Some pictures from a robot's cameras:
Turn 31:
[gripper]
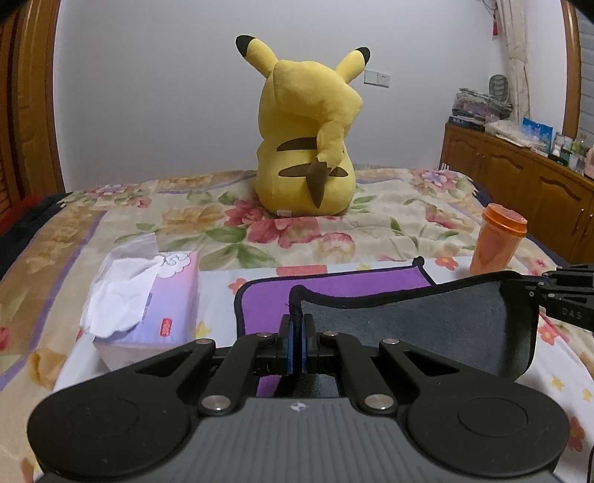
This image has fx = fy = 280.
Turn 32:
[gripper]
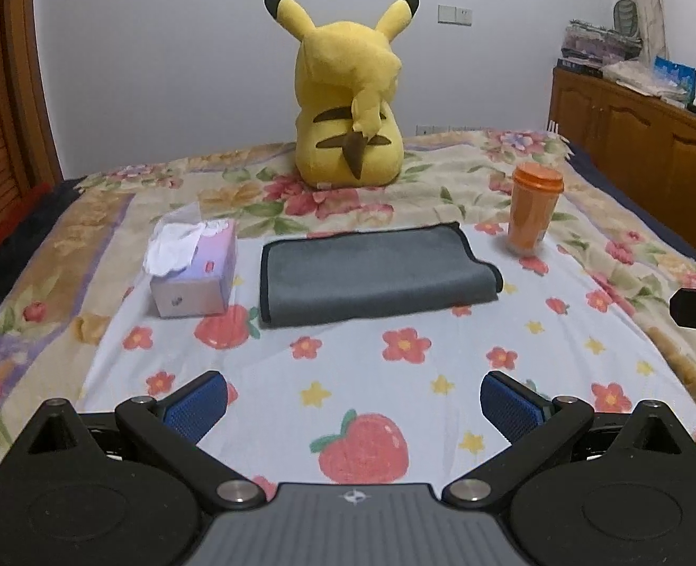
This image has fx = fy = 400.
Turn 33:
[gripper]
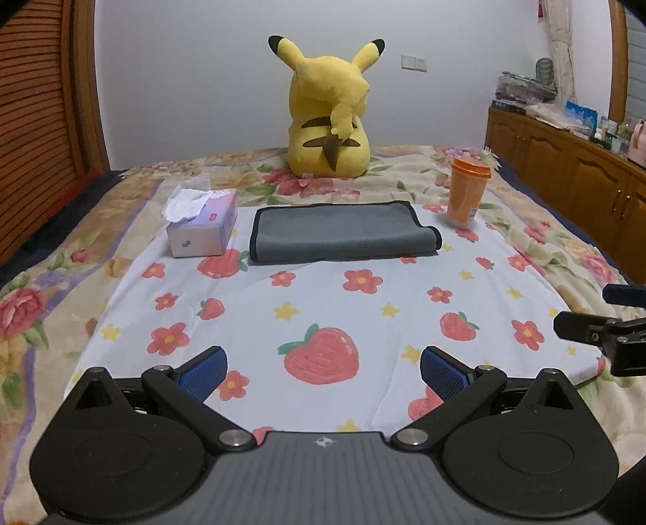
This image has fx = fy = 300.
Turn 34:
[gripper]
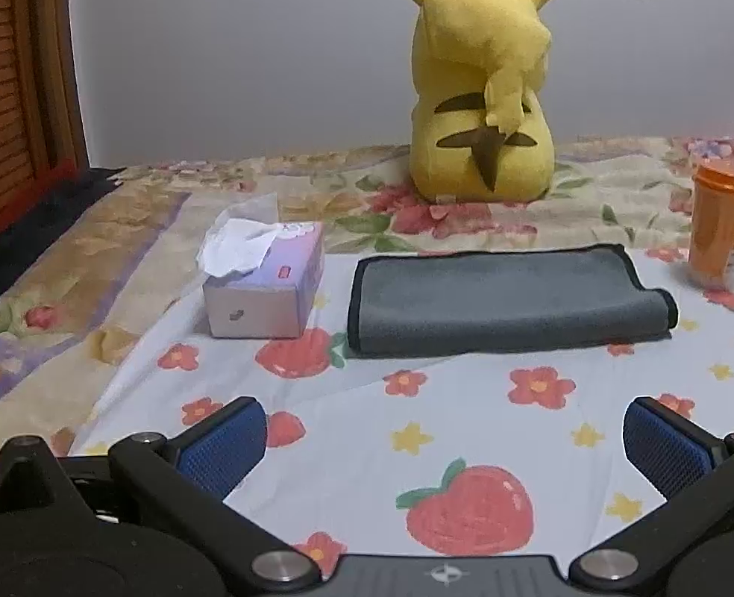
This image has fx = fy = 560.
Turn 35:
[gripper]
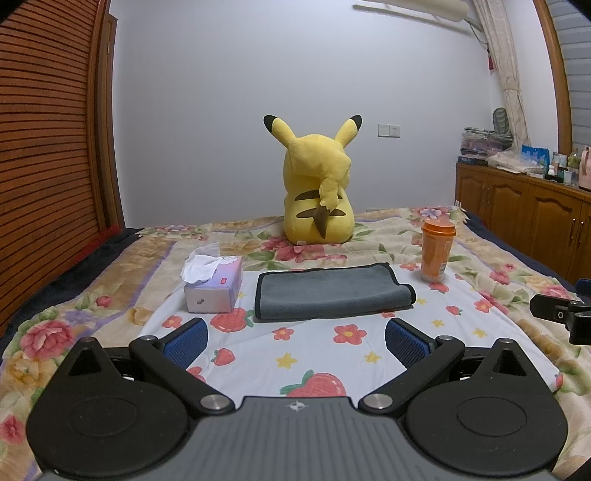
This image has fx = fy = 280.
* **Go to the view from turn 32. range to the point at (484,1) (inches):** 56.0
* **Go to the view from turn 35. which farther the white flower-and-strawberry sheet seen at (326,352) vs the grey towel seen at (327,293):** grey towel
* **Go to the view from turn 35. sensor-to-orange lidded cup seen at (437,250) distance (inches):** 21.6
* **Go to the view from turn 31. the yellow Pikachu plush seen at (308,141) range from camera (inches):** 21.4
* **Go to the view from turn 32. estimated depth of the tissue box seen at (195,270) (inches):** 17.3
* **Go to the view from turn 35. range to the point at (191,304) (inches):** 19.1
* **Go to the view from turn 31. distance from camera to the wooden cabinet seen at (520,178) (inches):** 42.5
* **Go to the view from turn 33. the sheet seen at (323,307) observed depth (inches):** 14.3
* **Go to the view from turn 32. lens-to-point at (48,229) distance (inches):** 24.6
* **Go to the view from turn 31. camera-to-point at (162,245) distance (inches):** 19.0
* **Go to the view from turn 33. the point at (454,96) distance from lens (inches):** 61.1
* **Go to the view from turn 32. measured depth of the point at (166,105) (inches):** 59.4
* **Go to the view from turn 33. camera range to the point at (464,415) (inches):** 2.6
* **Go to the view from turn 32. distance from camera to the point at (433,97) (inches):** 67.2
